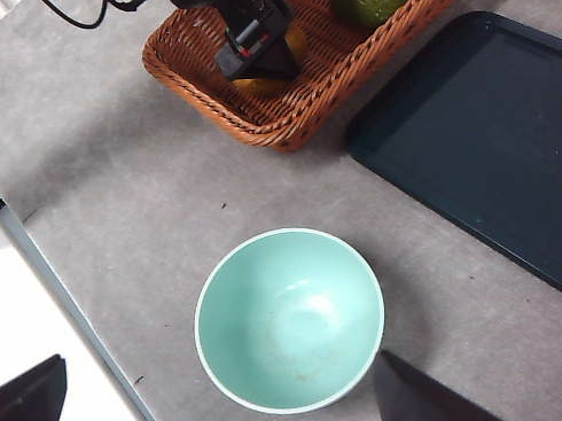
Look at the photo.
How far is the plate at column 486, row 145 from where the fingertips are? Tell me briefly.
0.332 m in a straight line.
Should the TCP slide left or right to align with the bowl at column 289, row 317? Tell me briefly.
Easy: right.
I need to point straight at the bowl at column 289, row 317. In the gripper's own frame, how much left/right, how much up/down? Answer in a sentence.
Shift 0.050 m to the right and 0.112 m down.
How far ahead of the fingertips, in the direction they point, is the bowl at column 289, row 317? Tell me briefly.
Approx. 0.226 m.
